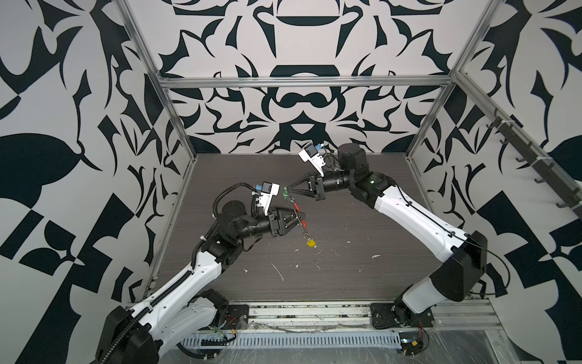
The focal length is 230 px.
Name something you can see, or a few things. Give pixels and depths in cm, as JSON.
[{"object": "white slotted cable duct", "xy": [384, 337], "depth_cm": 71.8}]
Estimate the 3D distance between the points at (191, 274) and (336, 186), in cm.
40.2
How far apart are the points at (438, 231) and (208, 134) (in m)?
1.05
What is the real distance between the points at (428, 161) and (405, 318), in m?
0.74
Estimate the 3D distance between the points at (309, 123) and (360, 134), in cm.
27.8
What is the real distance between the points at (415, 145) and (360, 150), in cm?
80.6
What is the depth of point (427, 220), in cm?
47.9
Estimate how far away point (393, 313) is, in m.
0.74
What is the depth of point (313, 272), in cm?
85.0
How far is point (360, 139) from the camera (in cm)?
121.1
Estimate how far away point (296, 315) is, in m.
0.76
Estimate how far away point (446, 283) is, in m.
0.46
